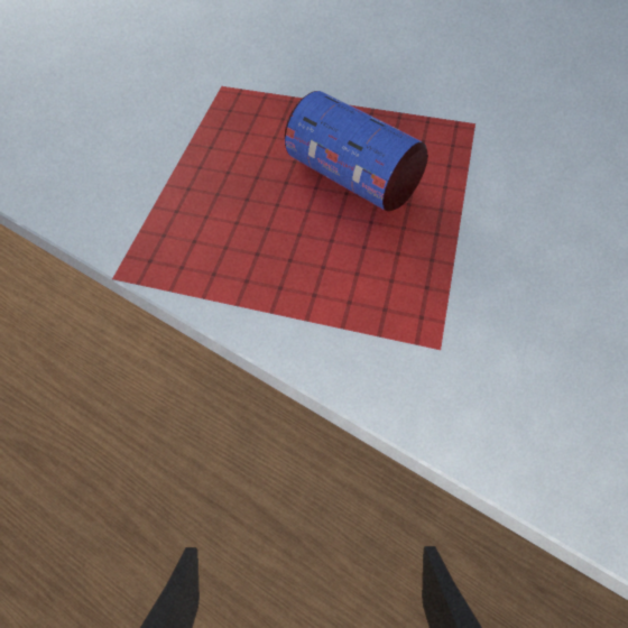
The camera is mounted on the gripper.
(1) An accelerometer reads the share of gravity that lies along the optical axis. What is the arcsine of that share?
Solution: 58 deg
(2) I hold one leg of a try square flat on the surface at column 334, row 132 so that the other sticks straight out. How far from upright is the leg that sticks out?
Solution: 34 deg
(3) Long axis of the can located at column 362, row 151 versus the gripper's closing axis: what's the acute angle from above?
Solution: 40 deg
